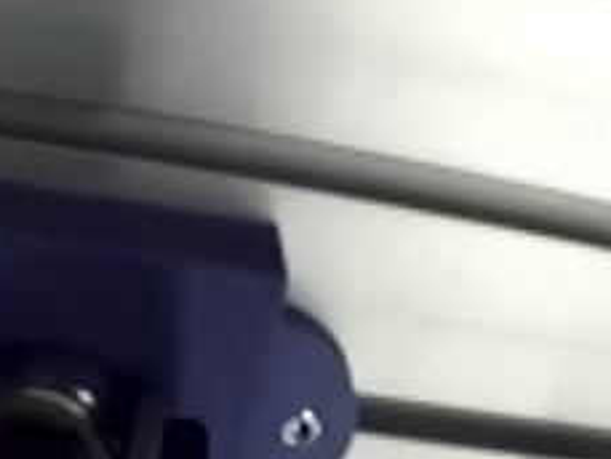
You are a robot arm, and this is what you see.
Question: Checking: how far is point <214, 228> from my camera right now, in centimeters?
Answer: 18.5

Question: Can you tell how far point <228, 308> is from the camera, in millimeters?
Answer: 172

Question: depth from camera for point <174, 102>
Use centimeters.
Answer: 18.2

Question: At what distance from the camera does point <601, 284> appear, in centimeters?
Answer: 20.4

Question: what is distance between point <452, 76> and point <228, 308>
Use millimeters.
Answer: 59

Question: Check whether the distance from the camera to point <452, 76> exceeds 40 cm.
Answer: No

